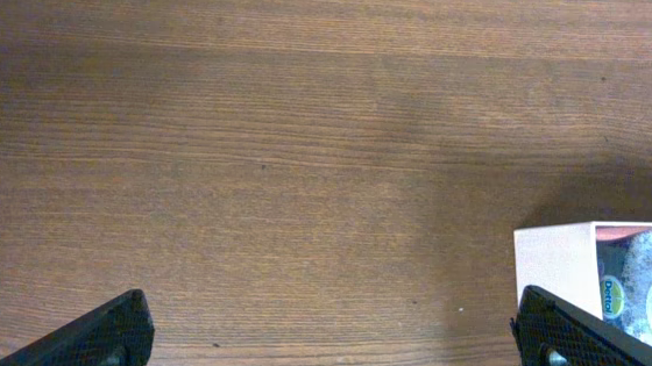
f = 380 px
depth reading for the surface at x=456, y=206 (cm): 30.7
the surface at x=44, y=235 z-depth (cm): 30.7
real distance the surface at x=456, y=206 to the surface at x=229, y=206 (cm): 18.5
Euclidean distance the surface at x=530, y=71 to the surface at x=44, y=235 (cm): 43.2
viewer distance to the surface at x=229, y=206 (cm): 31.0
